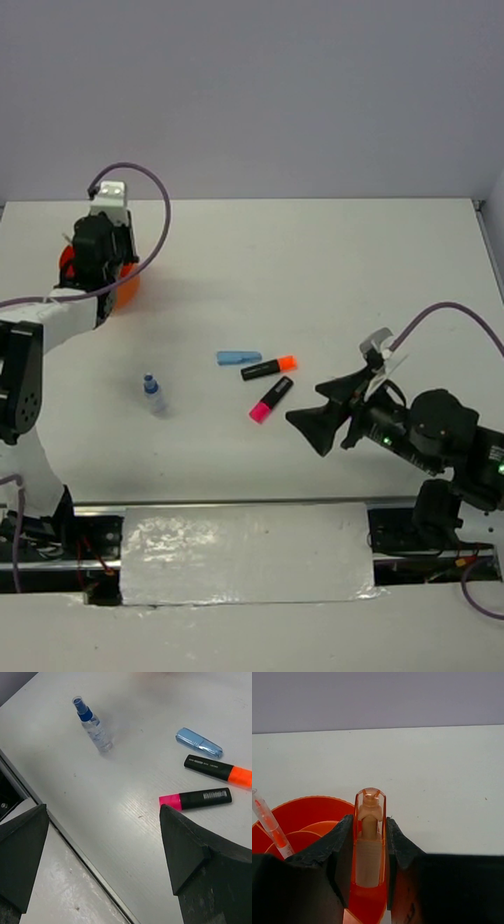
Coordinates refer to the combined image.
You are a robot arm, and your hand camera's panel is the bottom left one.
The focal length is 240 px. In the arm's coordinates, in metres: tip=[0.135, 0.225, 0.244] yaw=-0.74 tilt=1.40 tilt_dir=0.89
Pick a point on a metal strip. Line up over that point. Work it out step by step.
Metal strip: pixel (84, 858)
Going straight down, the gripper lands at: (166, 868)
Offset right in the picture ≈ -0.130 m
Offset up in the picture ≈ 0.021 m
Picture right, in the arm's axes = (cos(yaw), sin(yaw)) = (cos(-0.74), sin(-0.74)) = (0.738, -0.674)
Picture up, in the arm's axes = (-sin(yaw), cos(yaw)) = (0.674, 0.738)
Move = offset right × picture right + offset up × picture up = -0.130 × (0.738, -0.674) + 0.021 × (0.674, 0.738) = (-0.082, 0.103) m
Target = tip + move = (0.135, 0.225) + (-0.082, 0.103) = (0.053, 0.328) m
Length of the move = √((-0.082)² + 0.103²) = 0.132 m
Lined up before moving (within 0.02 m)? 0.132 ≥ 0.02, so no
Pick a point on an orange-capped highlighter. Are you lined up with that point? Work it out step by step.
Orange-capped highlighter: pixel (218, 770)
Going straight down, the gripper lands at: (166, 868)
Offset right in the picture ≈ 0.097 m
Offset up in the picture ≈ 0.135 m
Picture right, in the arm's axes = (cos(yaw), sin(yaw)) = (cos(-0.74), sin(-0.74)) = (0.738, -0.674)
Picture up, in the arm's axes = (-sin(yaw), cos(yaw)) = (0.674, 0.738)
Move = offset right × picture right + offset up × picture up = 0.097 × (0.738, -0.674) + 0.135 × (0.674, 0.738) = (0.163, 0.034) m
Target = tip + move = (0.135, 0.225) + (0.163, 0.034) = (0.298, 0.259) m
Length of the move = √(0.163² + 0.034²) = 0.167 m
Lined up (within 0.02 m)? 0.167 ≥ 0.02, so no
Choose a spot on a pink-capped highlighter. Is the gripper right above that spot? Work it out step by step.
Pink-capped highlighter: pixel (195, 798)
Going straight down, the gripper lands at: (166, 868)
Offset right in the picture ≈ 0.057 m
Offset up in the picture ≈ 0.094 m
Picture right, in the arm's axes = (cos(yaw), sin(yaw)) = (cos(-0.74), sin(-0.74)) = (0.738, -0.674)
Picture up, in the arm's axes = (-sin(yaw), cos(yaw)) = (0.674, 0.738)
Move = offset right × picture right + offset up × picture up = 0.057 × (0.738, -0.674) + 0.094 × (0.674, 0.738) = (0.105, 0.031) m
Target = tip + move = (0.135, 0.225) + (0.105, 0.031) = (0.240, 0.256) m
Length of the move = √(0.105² + 0.031²) = 0.109 m
Lined up (within 0.02 m)? 0.109 ≥ 0.02, so no
